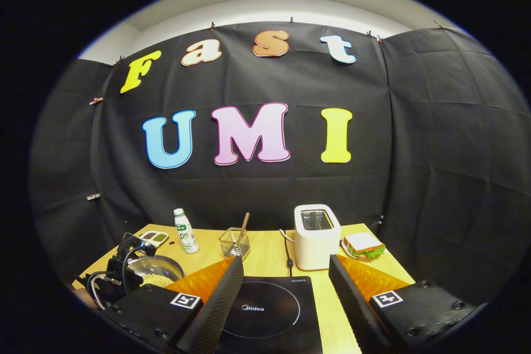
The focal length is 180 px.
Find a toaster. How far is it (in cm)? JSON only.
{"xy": [317, 236], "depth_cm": 43.2}
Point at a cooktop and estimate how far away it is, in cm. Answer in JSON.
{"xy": [268, 312], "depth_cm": 26.9}
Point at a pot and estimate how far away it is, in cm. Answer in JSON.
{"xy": [159, 269], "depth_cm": 38.6}
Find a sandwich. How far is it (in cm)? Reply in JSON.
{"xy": [364, 244], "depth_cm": 50.0}
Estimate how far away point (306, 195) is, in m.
0.887
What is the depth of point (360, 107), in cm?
82.4
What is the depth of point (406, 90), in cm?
72.1
